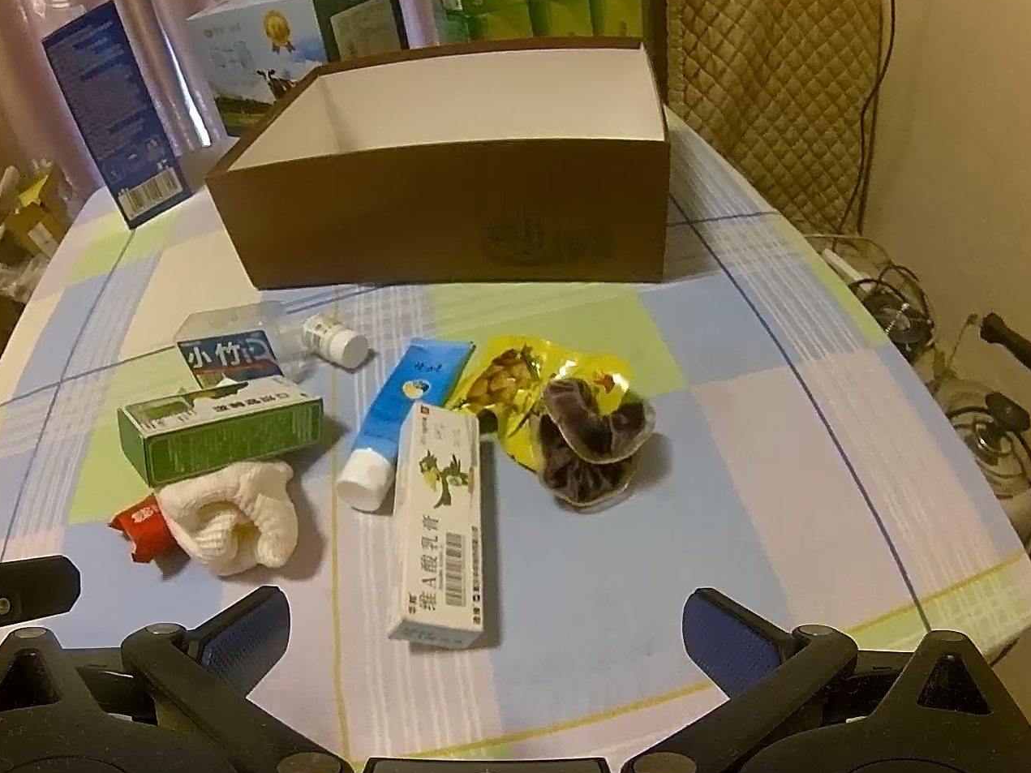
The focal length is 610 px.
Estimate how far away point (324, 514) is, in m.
0.34
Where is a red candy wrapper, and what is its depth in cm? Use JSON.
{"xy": [143, 521], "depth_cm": 32.5}
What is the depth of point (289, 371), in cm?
40.9
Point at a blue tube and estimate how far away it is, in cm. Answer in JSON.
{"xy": [427, 375], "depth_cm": 39.6}
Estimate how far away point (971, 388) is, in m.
0.50
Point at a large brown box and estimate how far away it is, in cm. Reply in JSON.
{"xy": [467, 162], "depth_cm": 36.8}
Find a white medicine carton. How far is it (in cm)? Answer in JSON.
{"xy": [436, 598], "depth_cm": 26.6}
